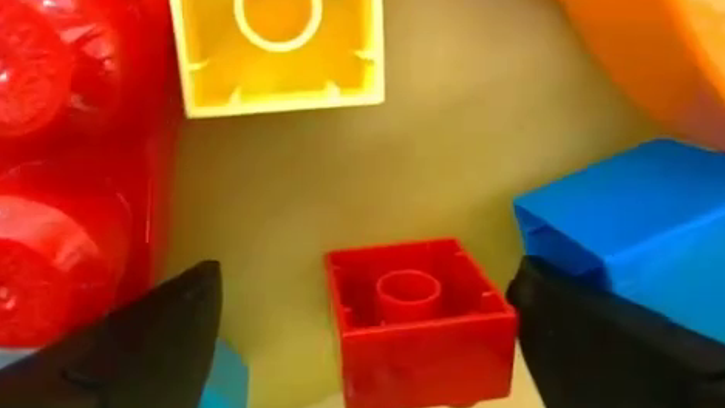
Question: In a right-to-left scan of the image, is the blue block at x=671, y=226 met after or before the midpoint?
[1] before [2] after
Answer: [1]

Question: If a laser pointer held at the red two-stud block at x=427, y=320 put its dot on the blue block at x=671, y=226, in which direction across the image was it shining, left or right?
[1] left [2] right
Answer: [2]

